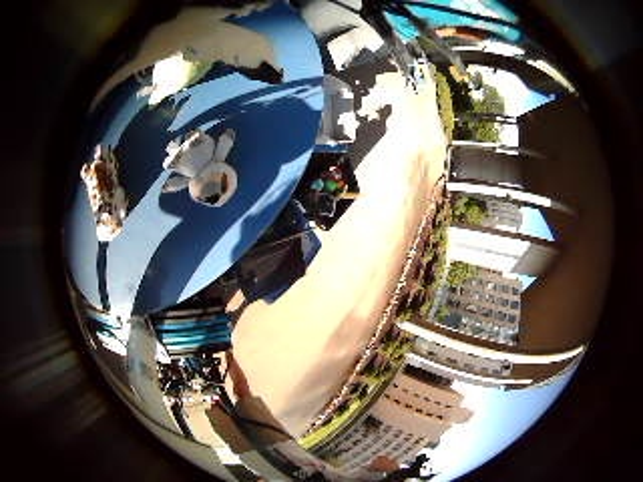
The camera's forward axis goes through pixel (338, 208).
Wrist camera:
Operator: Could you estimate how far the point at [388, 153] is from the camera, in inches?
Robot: 95.8 in
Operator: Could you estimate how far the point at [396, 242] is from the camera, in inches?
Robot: 130.4 in
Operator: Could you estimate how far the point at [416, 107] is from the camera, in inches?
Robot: 129.9 in
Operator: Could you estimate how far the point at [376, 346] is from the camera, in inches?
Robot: 143.9 in
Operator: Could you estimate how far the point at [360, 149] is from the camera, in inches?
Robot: 69.3 in
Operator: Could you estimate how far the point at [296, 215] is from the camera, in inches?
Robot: 31.9 in
